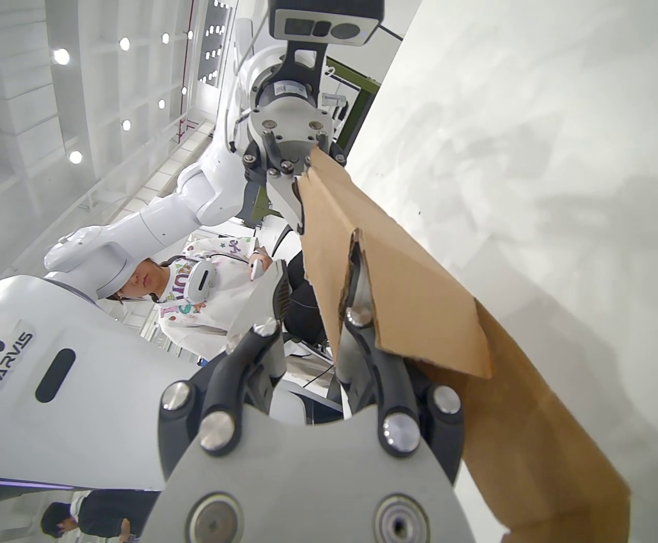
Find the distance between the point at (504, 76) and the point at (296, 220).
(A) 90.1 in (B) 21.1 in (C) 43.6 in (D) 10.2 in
D
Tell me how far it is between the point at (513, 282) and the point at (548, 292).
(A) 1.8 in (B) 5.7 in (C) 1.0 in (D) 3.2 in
C
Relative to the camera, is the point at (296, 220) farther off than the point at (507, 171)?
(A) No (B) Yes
A
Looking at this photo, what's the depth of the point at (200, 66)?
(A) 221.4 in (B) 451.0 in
A
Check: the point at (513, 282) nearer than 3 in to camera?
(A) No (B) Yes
A
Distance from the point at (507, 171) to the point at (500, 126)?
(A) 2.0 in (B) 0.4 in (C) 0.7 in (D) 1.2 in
A
